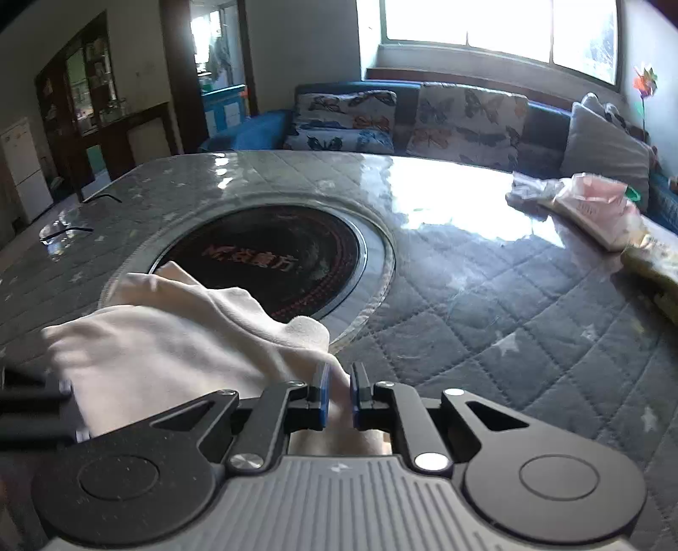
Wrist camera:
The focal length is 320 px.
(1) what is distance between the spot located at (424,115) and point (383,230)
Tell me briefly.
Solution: 60.3 inches
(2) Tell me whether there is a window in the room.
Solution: Yes, there is a bright window behind the sofa.
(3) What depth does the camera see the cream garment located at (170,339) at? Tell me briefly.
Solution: 8.1 inches from the camera.
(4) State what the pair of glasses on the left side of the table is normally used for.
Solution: Helping someone see clearly
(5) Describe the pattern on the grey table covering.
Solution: Quilted diamonds with scattered stars
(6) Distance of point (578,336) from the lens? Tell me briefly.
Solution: Maybe 8.2 inches.
